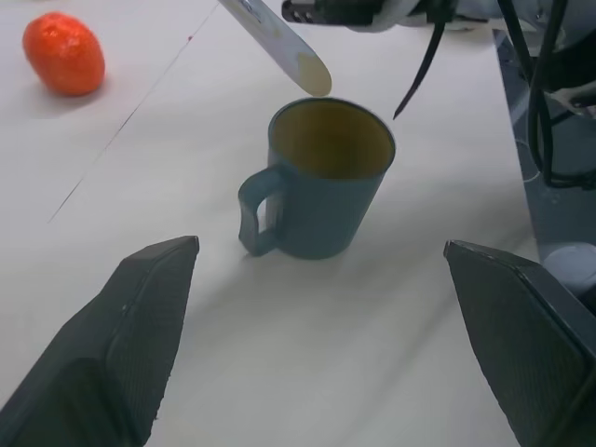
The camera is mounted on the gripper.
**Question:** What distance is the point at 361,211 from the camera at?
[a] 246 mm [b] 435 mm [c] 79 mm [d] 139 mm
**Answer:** a

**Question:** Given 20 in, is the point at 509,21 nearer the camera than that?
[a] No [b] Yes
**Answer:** b

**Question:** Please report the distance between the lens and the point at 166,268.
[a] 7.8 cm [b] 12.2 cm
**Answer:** a

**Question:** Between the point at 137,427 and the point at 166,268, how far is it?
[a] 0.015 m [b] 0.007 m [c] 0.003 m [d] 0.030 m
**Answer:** d

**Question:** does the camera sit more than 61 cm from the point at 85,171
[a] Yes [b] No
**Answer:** b

